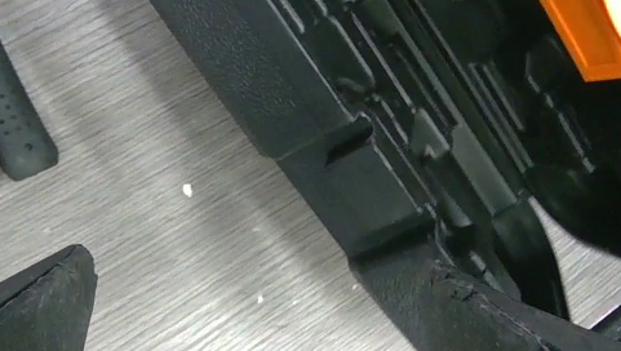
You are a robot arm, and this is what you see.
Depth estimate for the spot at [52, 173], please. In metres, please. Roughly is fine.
0.22

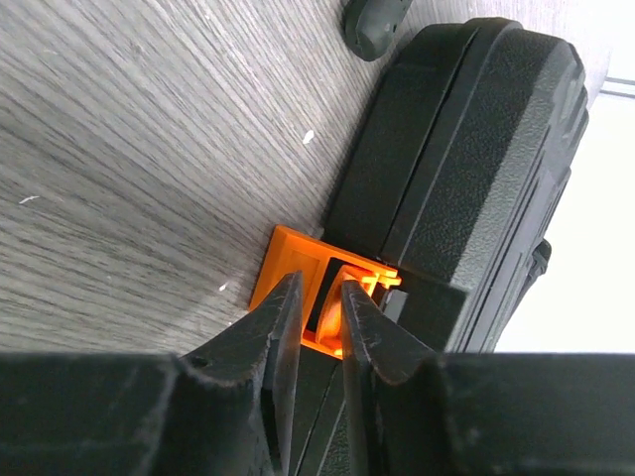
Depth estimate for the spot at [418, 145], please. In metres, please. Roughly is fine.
0.16

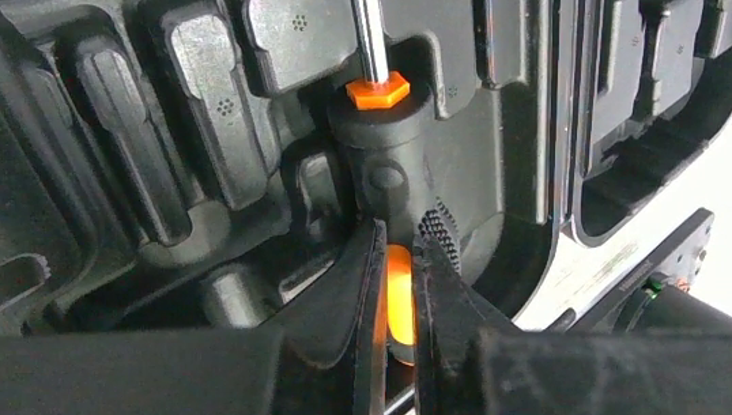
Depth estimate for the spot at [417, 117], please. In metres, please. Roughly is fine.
0.13

